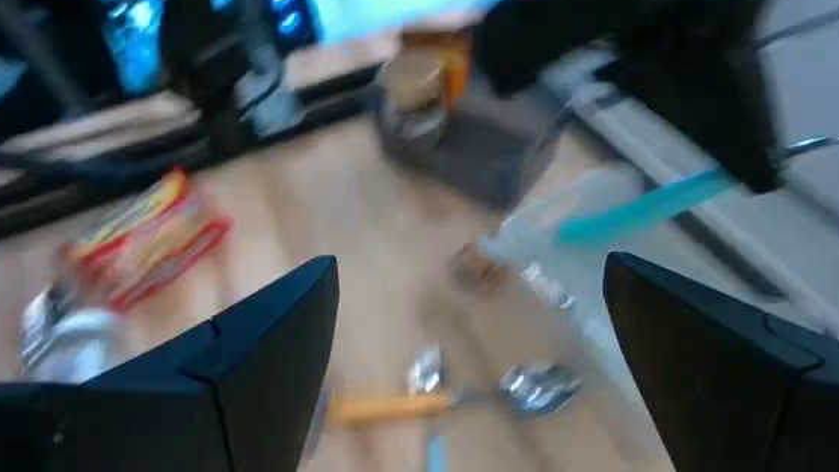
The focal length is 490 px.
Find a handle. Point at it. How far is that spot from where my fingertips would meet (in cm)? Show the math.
Where the fingertips would meet: at (485, 282), depth ≈ 10.9 cm
Handle: at (350, 412), depth ≈ 37.5 cm
Ahead = object depth - fingertip depth = 37.5 - 10.9 = 26.6 cm
Right of the fingertips ≈ -7.7 cm
Down from the fingertips ≈ 14.5 cm
Distance = √(ahead² + right² + down²) = √(26.6² + (-7.7)² + 14.5²) = 31.3 cm
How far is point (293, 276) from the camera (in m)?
0.093
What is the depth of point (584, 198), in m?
0.509
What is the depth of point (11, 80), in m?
1.454
